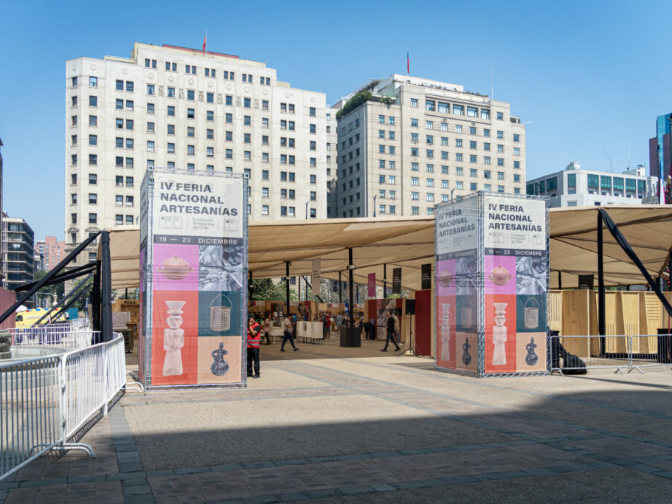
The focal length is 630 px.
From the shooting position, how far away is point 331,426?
934 centimetres

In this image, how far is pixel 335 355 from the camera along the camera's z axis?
80.6 ft

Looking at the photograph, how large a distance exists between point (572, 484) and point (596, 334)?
61.8 ft

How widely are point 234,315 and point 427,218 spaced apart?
826 centimetres

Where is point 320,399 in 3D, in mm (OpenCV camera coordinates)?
(-299, 2834, 12161)

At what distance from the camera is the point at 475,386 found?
14.5 meters

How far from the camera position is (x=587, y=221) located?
22481 mm

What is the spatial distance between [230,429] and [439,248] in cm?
1043

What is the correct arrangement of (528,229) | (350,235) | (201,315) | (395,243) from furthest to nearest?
1. (395,243)
2. (350,235)
3. (528,229)
4. (201,315)

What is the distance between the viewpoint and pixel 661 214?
70.2 feet

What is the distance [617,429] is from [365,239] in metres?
16.2

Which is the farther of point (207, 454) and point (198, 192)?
point (198, 192)

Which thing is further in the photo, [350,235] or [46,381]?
[350,235]

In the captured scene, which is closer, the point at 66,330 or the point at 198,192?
the point at 198,192

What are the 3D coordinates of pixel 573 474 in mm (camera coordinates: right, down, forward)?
(2520, 2365, 6757)

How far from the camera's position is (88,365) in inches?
355

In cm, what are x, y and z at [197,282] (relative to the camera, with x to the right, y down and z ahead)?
(-309, 69, 1406)

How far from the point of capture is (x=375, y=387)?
46.1 ft

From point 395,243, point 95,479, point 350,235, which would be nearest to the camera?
point 95,479

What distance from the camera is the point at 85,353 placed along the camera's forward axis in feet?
29.0

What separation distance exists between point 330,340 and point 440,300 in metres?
21.1

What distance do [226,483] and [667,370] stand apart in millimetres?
16304

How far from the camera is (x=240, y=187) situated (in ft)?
47.7
